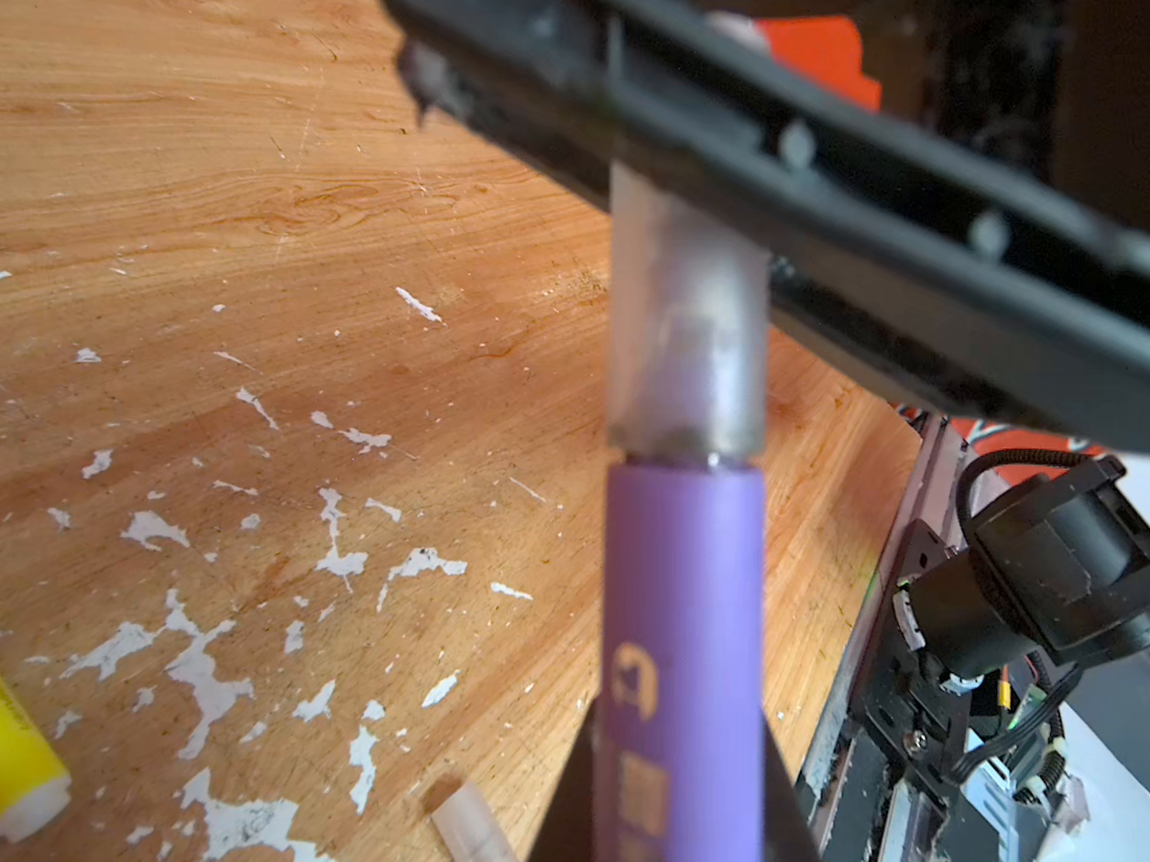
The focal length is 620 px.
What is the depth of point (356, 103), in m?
0.421
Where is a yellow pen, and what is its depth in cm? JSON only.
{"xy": [5, 770], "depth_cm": 15.1}
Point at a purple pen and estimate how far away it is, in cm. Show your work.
Location: (677, 709)
Endpoints: (606, 554), (762, 557)
Apparent size = √((762 - 606)² + (557 - 554)²) = 156 px
Real size ≈ 1.3 cm
Distance = focal length × real size / apparent size = 620 × 1.3 / 156 = 5.2 cm
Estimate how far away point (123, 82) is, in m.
0.319
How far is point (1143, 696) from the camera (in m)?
0.528
